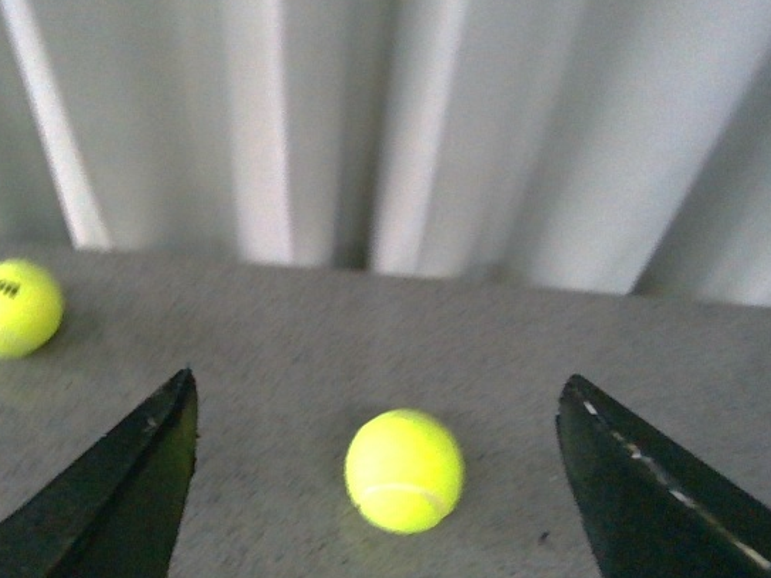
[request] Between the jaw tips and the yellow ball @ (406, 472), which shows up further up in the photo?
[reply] The jaw tips
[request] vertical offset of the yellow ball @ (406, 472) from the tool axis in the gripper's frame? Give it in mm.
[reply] Down by 178 mm
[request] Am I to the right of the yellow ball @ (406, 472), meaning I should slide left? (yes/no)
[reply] No
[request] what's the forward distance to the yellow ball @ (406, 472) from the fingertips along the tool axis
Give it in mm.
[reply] ~128 mm
